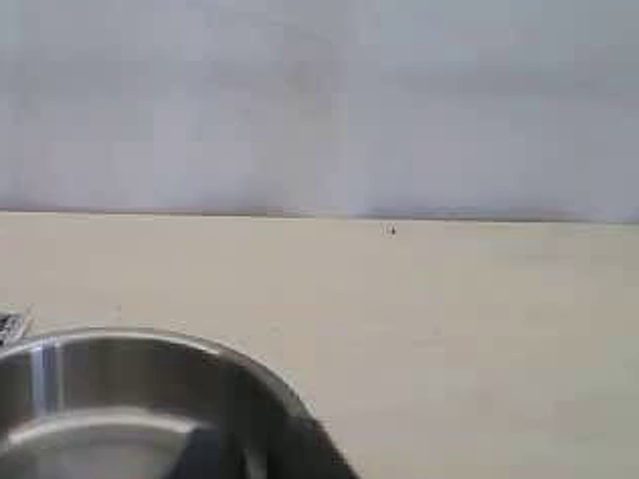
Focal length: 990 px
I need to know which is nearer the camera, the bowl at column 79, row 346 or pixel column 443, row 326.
The bowl at column 79, row 346
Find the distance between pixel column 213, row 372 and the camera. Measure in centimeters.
47.3 centimeters
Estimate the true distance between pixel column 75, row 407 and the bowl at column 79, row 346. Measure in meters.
0.031 meters
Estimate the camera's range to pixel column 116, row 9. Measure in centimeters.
66.0 centimeters
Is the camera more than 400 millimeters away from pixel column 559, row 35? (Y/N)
Y
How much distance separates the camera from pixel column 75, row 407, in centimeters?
47.9 centimeters
